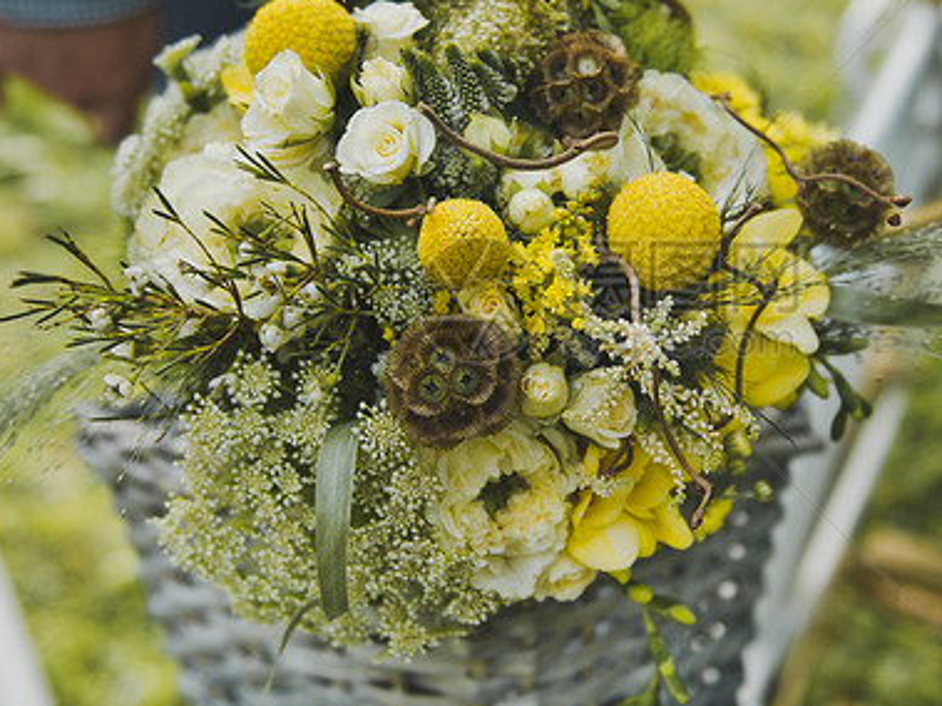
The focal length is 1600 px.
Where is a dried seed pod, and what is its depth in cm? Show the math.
Pixel: (453, 379)
Edge pixels: (386, 398), (520, 356)
Size in pixels = √((520 − 386)² + (398 − 356)²) = 140 px
Actual size ≈ 4.1 cm
Distance from the camera = focal length × actual size ÷ size in pixels = 1600 × 4.1 ÷ 140 = 46.9 cm
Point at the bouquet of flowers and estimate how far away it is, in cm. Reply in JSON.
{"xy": [523, 356], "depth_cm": 48.8}
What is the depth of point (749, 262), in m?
0.51
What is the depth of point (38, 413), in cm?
52.4
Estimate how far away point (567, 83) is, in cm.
50.8
